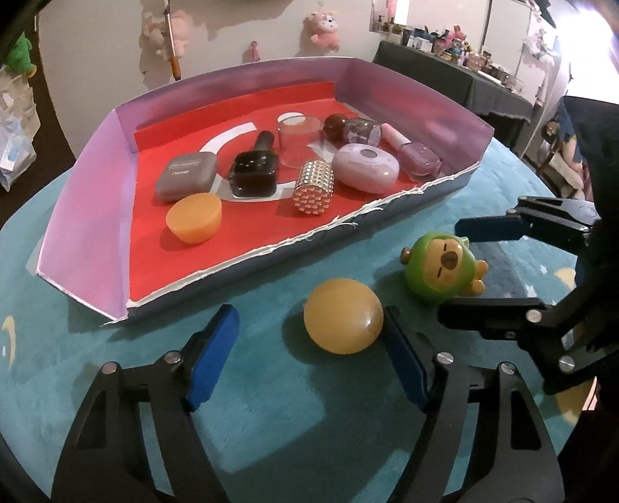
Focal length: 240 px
[request] Looking at this image, is the studded gold tube located at (312, 185) narrow enough for a gripper whose fingers open to 1.3 centimetres? True or false?
[reply] False.
[request] Which side of the studded gold tube located at (312, 185) is the purple nail polish bottle located at (419, 156) on in the image, left or right?
[reply] Right.
[request] Getting the orange cup located at (194, 217) to the purple nail polish bottle located at (419, 156) means moving it which way on screen, right or left?
[reply] Right.
[request] Seen from the wrist camera, is moving the smooth yellow ball located at (342, 315) toward the grey case located at (187, 176) a move to the right or to the left?
[reply] Left.
[request] In the camera view, which way is the soft teal table cover located at (270, 425) from the purple nail polish bottle located at (419, 156): left or right?
[reply] Left.
[request] The pink oval case located at (366, 166) is the target. Which way does the orange cup located at (194, 217) have to move in the image to reach it, right or left?
[reply] Right.
[request] The smooth yellow ball located at (342, 315) is the goal; which way does the grey case located at (187, 176) move relative to the camera: farther or closer?
[reply] Closer.
